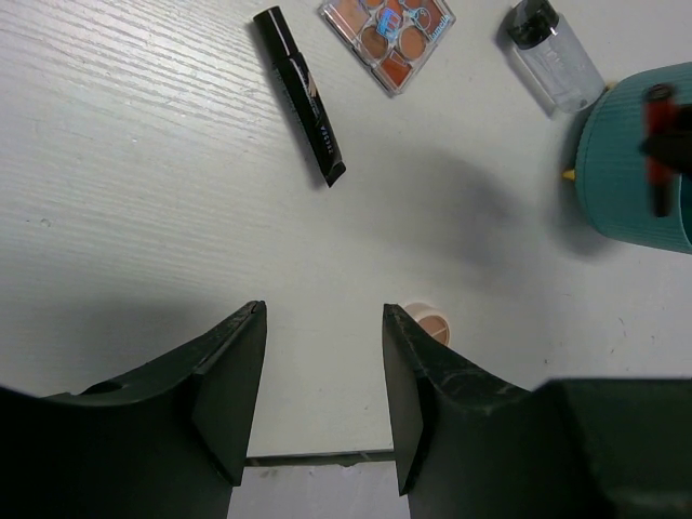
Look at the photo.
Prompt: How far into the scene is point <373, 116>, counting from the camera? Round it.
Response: The camera is separated from point <373, 116> by 27 cm.

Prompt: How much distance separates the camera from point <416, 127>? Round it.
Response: Point <416, 127> sits 29 cm from the camera.

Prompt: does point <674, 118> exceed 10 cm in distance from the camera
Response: Yes

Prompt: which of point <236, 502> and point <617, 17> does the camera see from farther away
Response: Measured from the camera, the farther of point <236, 502> and point <617, 17> is point <617, 17>.

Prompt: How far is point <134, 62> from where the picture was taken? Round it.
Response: In camera coordinates, point <134, 62> has a depth of 21 cm.

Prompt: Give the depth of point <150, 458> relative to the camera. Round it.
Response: In camera coordinates, point <150, 458> has a depth of 6 cm.

